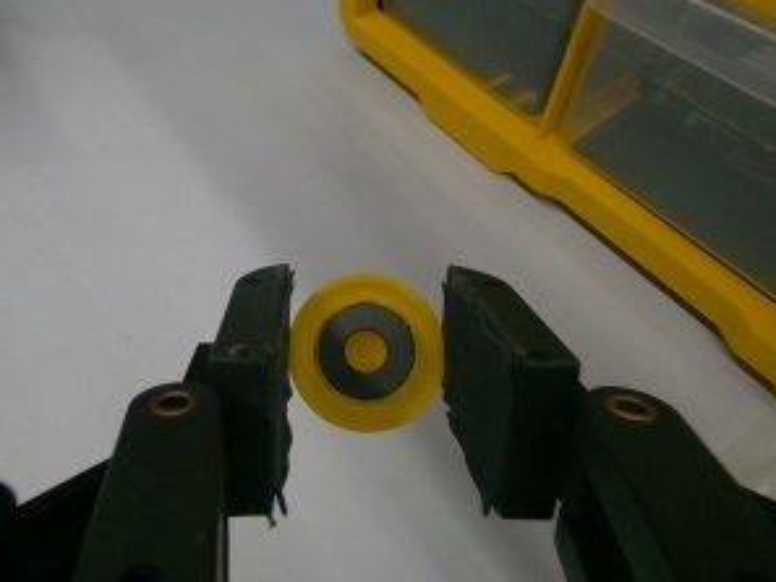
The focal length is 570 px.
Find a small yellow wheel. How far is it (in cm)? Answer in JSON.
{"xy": [367, 327], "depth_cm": 8.7}
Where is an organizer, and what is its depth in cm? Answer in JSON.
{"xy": [630, 79], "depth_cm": 20.0}
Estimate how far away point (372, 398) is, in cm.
8.5
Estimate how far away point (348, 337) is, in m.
0.09
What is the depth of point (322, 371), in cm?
8.6
